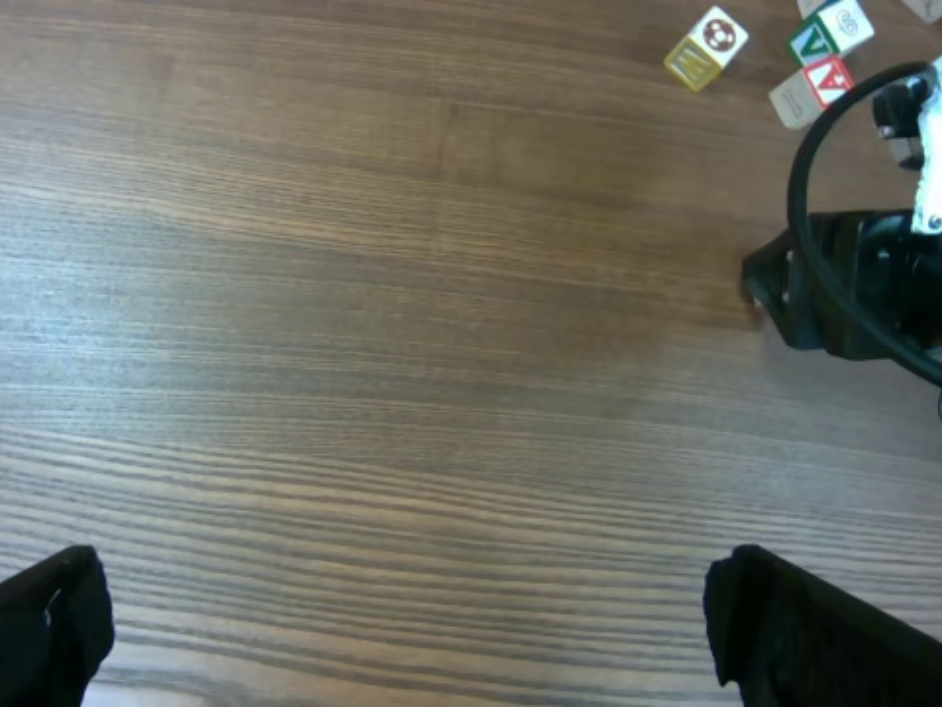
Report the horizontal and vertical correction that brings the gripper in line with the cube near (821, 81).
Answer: I'd say 249 millimetres to the right and 52 millimetres up.
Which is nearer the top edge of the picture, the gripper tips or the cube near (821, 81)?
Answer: The cube near (821, 81) is nearer the top of the picture than the gripper tips.
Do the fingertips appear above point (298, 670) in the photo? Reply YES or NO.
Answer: YES.
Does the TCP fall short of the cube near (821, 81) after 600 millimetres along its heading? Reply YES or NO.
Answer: NO
